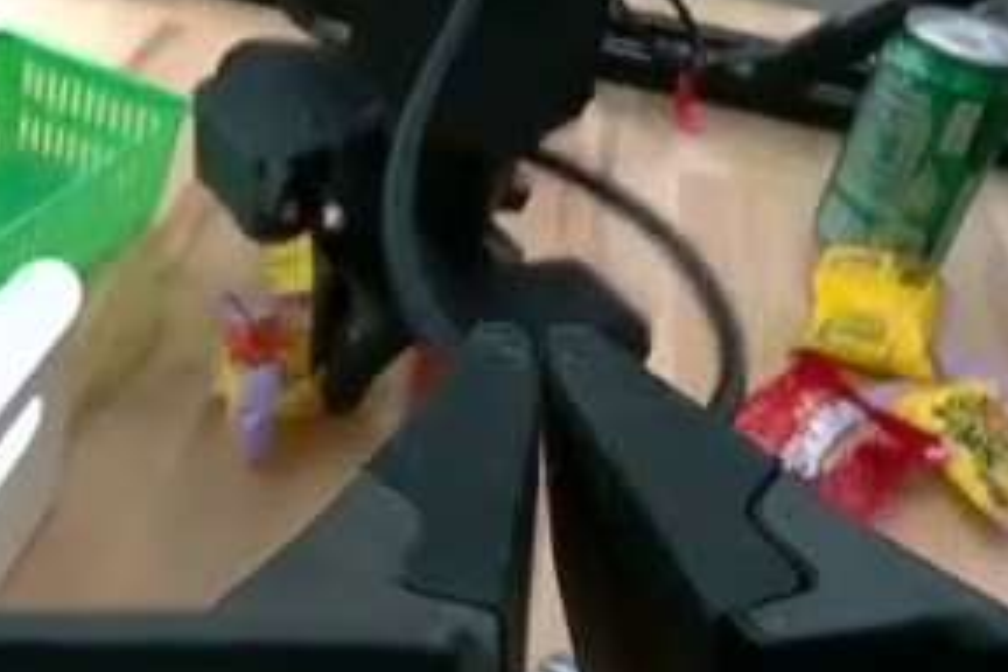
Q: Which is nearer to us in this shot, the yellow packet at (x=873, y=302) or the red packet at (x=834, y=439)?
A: red packet
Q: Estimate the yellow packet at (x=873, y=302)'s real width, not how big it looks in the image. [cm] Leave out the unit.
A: 5.3
